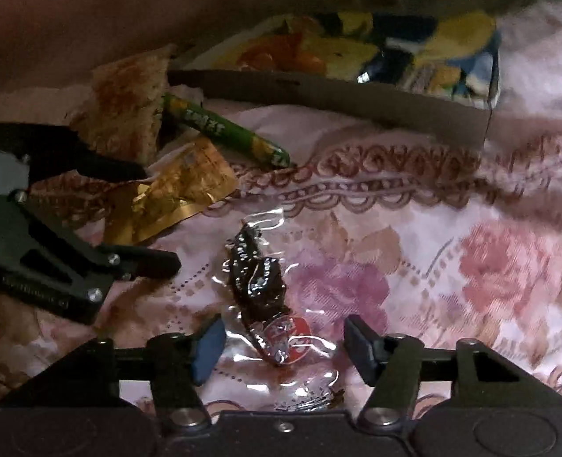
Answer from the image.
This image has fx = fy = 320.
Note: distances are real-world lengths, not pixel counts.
d(the spot at (548, 166), the spot at (518, 260)) ... 90 millimeters
camera-to-spot at (307, 338) distance ... 152 millimeters
sensor-to-spot at (412, 270) distance ... 182 millimeters
straight-line distance the spot at (481, 120) to the spot at (96, 325) ... 290 millimeters
